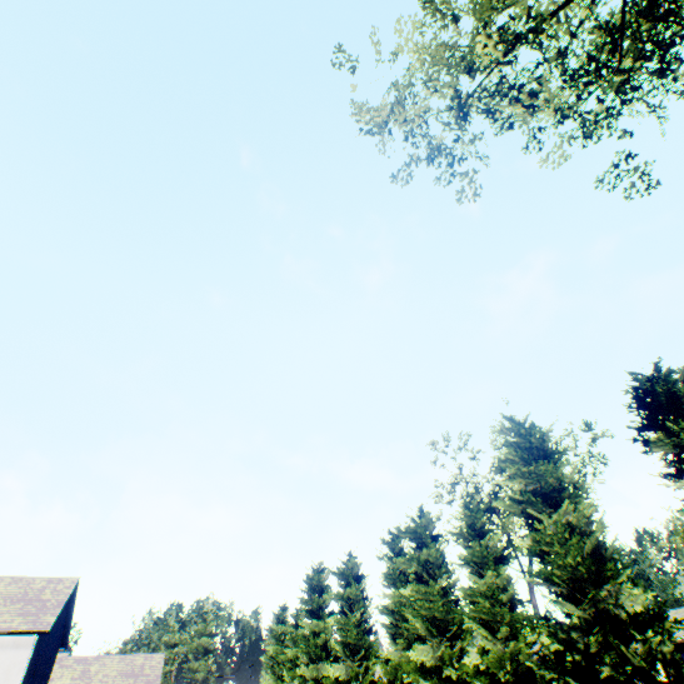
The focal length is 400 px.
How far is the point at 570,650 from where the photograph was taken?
51.0ft

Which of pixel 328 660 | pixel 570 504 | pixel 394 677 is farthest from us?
pixel 328 660

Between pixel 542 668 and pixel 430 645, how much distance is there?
777cm

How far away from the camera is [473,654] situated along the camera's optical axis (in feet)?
66.6

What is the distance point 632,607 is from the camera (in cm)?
1572

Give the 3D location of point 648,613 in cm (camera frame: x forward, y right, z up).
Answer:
(1592, 1193, -1058)

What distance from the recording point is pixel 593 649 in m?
15.8

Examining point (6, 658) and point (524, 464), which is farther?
point (6, 658)

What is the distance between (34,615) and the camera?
29.0 m

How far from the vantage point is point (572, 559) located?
1743 cm

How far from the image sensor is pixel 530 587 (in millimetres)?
35225

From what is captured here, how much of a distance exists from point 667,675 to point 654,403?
33.2 feet

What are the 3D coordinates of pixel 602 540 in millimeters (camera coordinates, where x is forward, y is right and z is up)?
(17796, 11362, -8700)

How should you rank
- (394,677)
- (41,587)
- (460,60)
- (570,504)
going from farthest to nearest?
(41,587)
(394,677)
(570,504)
(460,60)

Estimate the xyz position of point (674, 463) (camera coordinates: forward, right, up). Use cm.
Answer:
(1554, 1267, -462)

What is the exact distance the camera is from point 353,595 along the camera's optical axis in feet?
110

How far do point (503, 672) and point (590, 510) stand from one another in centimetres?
854

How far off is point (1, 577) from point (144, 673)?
879 inches

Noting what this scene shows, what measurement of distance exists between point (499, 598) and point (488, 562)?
1.75m

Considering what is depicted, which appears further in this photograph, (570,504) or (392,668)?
(392,668)

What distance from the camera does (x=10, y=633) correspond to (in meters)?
27.0

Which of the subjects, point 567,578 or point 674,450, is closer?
point 674,450

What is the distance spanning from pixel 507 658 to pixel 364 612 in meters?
17.3
